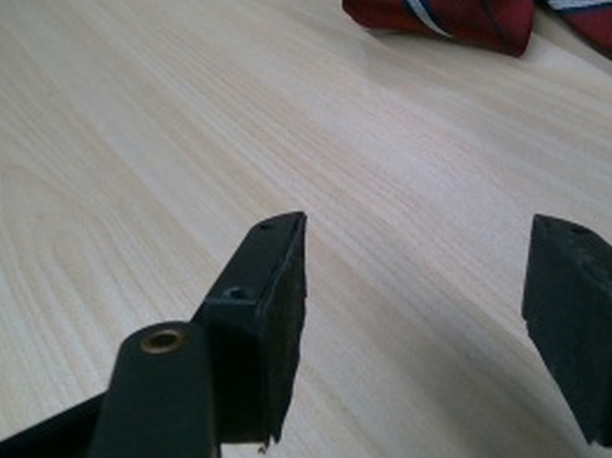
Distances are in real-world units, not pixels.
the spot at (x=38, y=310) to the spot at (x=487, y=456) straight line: 15.1 centimeters
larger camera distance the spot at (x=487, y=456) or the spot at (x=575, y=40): The spot at (x=575, y=40)
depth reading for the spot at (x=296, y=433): 13.5 centimeters
